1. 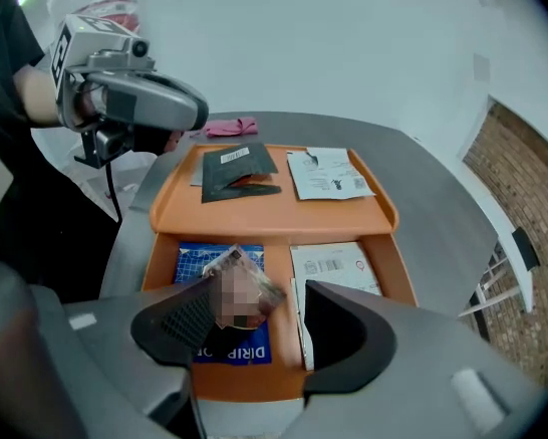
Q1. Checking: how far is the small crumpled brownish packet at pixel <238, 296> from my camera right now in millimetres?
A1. Roughly 143 mm

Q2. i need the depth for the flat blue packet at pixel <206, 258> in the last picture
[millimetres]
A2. Roughly 160 mm

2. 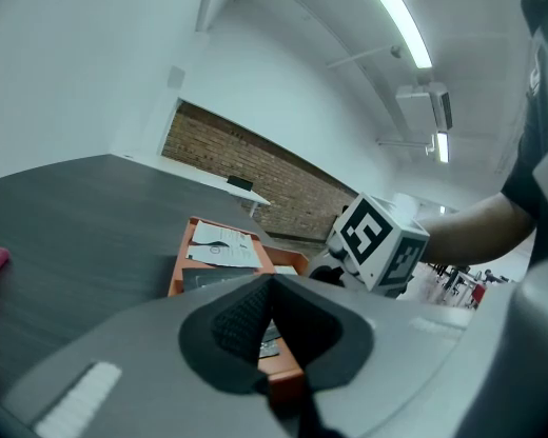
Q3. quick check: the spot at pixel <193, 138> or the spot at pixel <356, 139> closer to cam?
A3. The spot at pixel <193, 138>

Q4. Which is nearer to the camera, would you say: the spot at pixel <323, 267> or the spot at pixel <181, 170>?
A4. The spot at pixel <323, 267>

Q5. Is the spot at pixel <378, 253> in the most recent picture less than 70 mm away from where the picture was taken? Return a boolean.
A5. False

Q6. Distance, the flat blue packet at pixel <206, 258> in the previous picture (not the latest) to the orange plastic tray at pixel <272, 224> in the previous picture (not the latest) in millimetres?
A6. Roughly 88 mm

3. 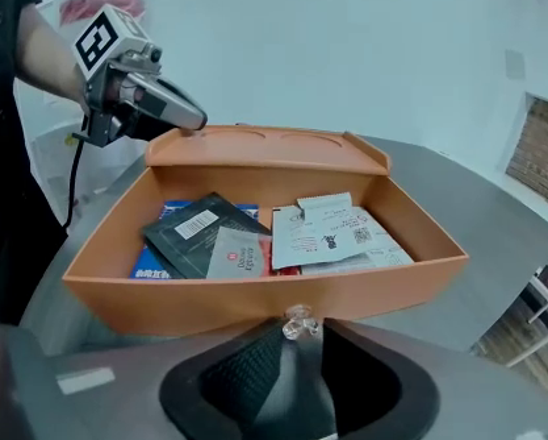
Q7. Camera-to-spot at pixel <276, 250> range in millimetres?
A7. Roughly 159 mm

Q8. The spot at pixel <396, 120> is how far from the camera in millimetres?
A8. Roughly 746 mm

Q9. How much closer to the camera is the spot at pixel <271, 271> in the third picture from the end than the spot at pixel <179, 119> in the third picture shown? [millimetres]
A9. 53 mm

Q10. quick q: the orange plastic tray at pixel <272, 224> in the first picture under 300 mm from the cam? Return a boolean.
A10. True

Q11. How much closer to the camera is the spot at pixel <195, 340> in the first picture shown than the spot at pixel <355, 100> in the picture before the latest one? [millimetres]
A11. 2099 mm

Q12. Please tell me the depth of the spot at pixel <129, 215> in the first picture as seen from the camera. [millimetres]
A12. Roughly 202 mm

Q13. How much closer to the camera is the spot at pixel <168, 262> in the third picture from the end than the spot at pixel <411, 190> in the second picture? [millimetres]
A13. 3424 mm

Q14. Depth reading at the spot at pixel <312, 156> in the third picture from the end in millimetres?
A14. Roughly 195 mm

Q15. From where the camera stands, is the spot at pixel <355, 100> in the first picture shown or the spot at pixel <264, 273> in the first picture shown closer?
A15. The spot at pixel <264, 273> in the first picture shown

